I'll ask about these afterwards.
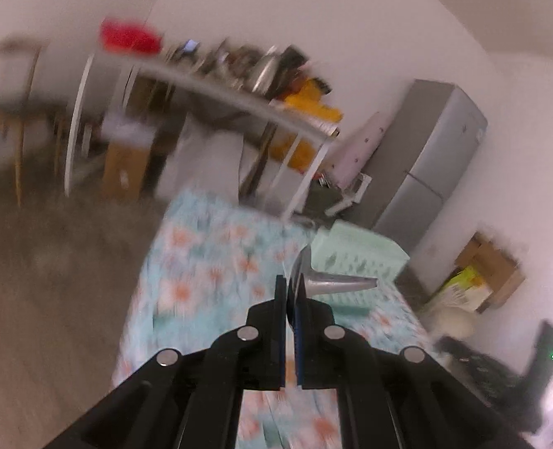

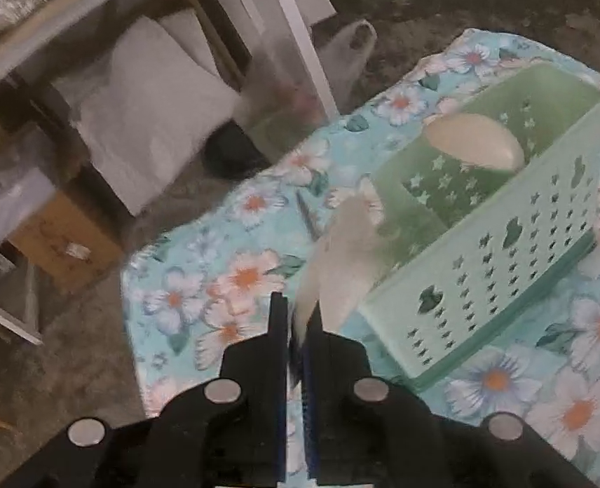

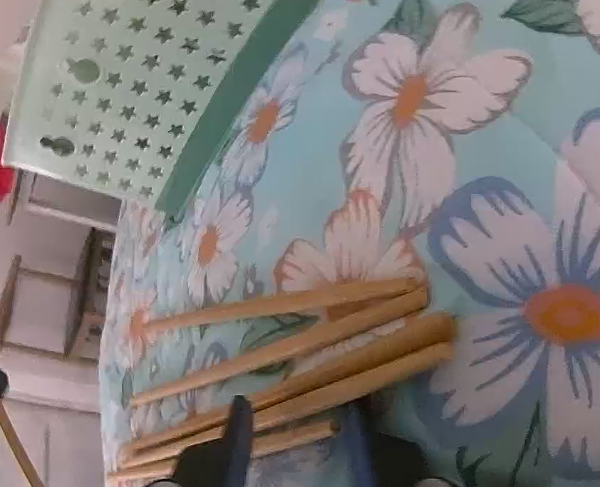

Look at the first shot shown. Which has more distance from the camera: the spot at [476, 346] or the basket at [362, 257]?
spot at [476, 346]

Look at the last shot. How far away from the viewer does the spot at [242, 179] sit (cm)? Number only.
19.4

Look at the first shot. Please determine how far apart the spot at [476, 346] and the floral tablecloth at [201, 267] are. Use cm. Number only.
196.3

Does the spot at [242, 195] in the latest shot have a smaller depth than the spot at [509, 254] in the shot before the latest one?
Yes

